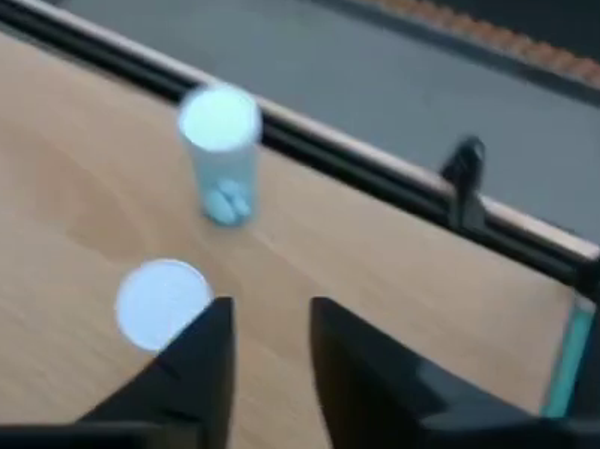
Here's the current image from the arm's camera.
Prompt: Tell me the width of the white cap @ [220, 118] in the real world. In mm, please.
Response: About 27 millimeters.

